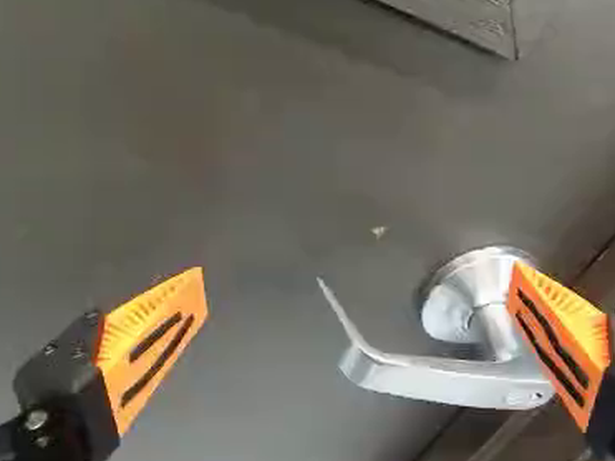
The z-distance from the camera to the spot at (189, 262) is 23.3 cm.
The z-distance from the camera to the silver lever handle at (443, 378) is 19.7 cm.
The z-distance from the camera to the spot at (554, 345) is 13.8 cm.
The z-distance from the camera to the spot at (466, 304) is 25.0 cm.
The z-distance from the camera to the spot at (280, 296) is 25.3 cm.
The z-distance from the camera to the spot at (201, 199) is 20.8 cm.
